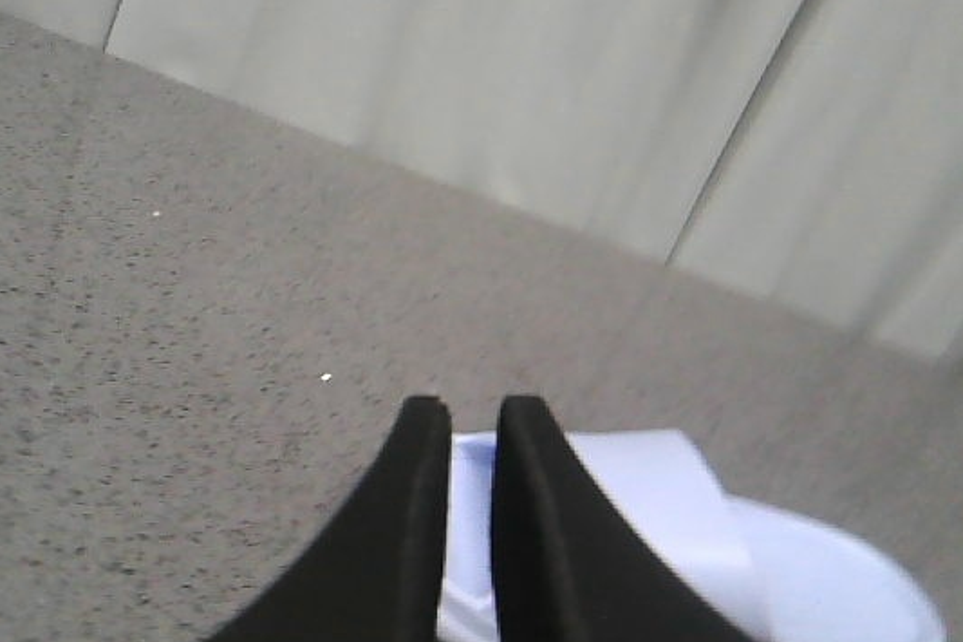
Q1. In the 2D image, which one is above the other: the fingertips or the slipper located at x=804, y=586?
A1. the fingertips

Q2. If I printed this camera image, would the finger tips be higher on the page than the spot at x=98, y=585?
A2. yes

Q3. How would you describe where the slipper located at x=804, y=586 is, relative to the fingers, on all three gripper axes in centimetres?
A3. 13.0 centimetres right, 18.9 centimetres down, 17.7 centimetres forward

